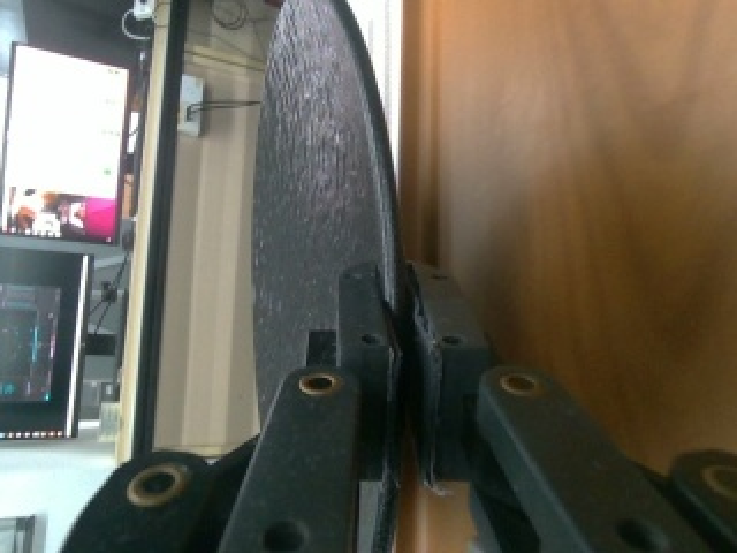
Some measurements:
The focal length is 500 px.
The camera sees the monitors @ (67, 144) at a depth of 161 centimeters.
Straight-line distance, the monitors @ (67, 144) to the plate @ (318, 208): 172 centimeters.
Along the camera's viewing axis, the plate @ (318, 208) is 19 centimeters out.
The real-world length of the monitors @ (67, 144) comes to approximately 60 centimeters.
